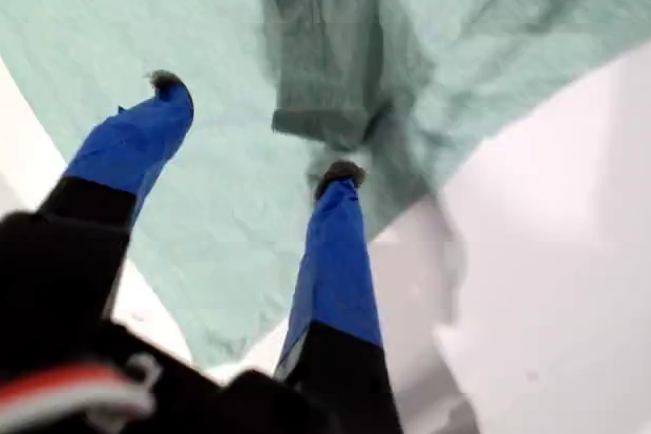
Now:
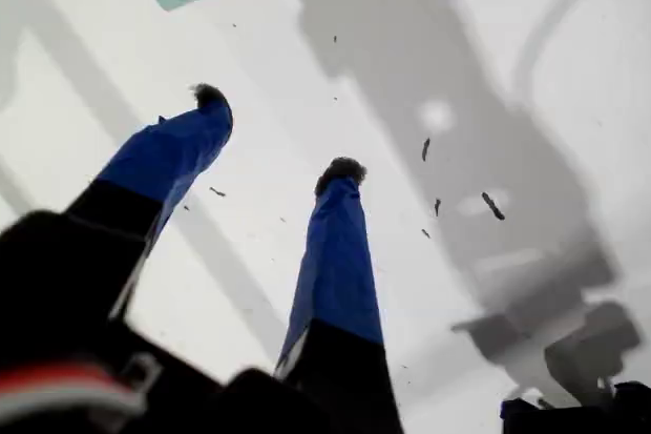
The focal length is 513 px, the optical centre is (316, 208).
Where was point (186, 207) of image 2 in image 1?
hidden
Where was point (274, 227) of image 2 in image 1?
[169, 337]
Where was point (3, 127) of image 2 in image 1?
out of view
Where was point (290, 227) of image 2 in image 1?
[181, 337]
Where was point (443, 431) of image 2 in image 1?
out of view
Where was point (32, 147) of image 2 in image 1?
out of view
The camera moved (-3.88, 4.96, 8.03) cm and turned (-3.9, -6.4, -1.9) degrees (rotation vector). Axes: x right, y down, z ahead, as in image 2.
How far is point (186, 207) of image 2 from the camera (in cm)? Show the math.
Match in image 1: hidden, so can't triangulate
Estimated depth ≈ 29.9 cm
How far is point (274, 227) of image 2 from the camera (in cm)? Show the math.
Match in image 1: (169, 337)
Lens distortion: small
Without the rotation = (169, 337) rotated by (3.9, 6.4, 1.9) degrees = (228, 294)
Disparity in y = 294 - 227 = 67 px
Pixels from centre = 294 - 208 = 86 px
Depth = (focal length × move down - pixels from centre × move ahead) / disparity = (513 × 4.96 - 86 × 8.03) / 67 = (2544.48 - 690.58) / 67 = 1853.9 / 67 = 27.7 cm
